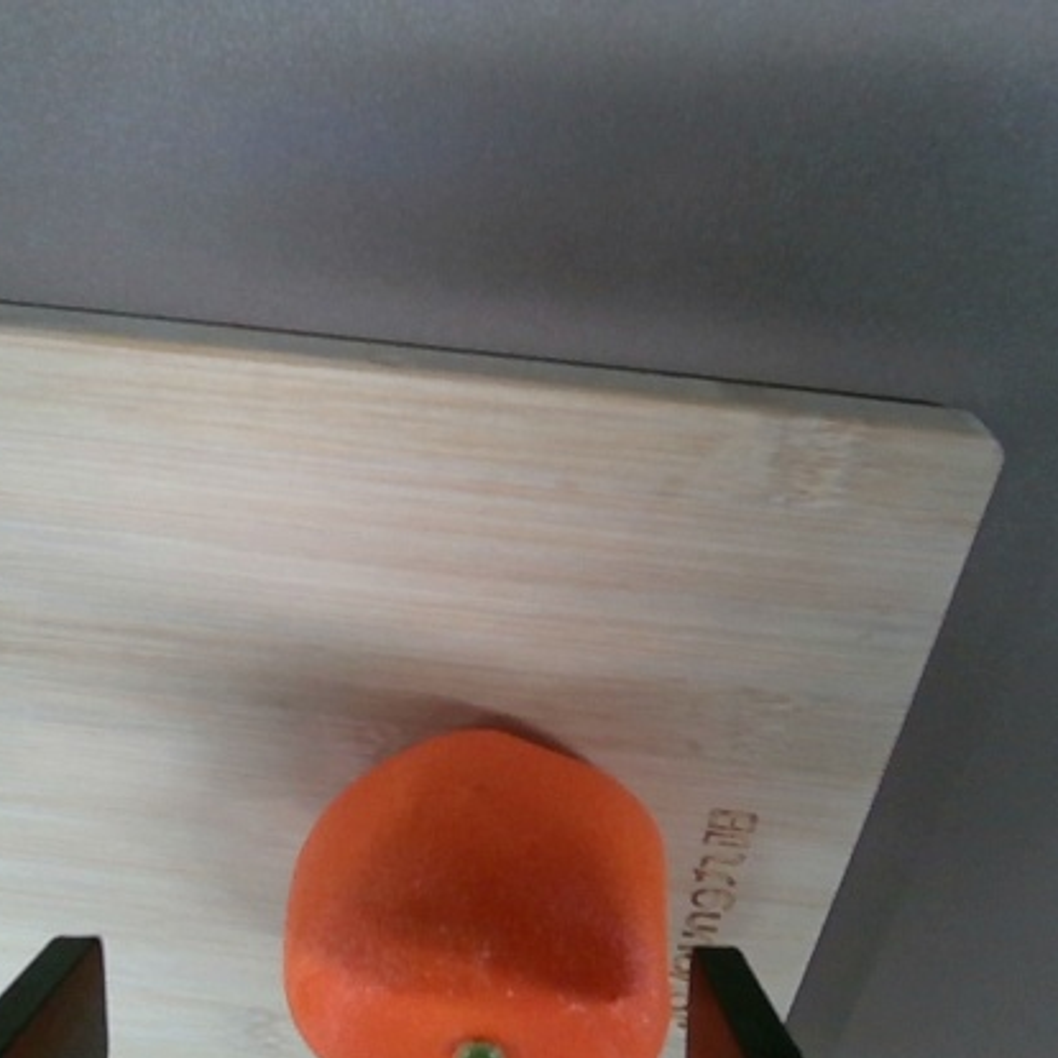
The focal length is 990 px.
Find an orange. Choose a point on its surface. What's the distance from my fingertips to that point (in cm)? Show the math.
Where the fingertips would meet: at (398, 998), depth ≈ 16.4 cm
Orange: at (479, 923), depth ≈ 15.8 cm
Ahead = object depth - fingertip depth = 15.8 - 16.4 = -0.6 cm
Right of the fingertips ≈ 1.3 cm
Down from the fingertips ≈ -1.4 cm
Distance = sqrt(ahead^2 + right^2 + down^2) = sqrt((-0.6)^2 + 1.3^2 + (-1.4)^2) = 2.0 cm
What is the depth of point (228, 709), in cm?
20.3
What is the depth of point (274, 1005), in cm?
25.0
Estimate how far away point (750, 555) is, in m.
0.18
